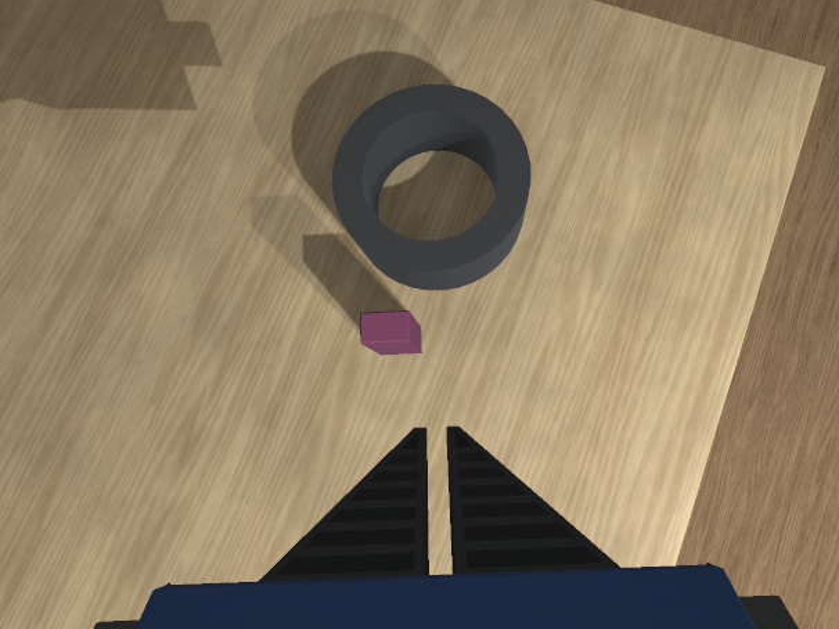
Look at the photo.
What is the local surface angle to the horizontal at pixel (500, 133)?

0°

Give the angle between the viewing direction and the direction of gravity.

12°

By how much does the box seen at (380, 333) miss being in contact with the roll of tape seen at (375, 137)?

2.3 cm

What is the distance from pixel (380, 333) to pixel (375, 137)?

11.3 cm

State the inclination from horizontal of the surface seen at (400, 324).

2°

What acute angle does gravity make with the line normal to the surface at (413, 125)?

90°

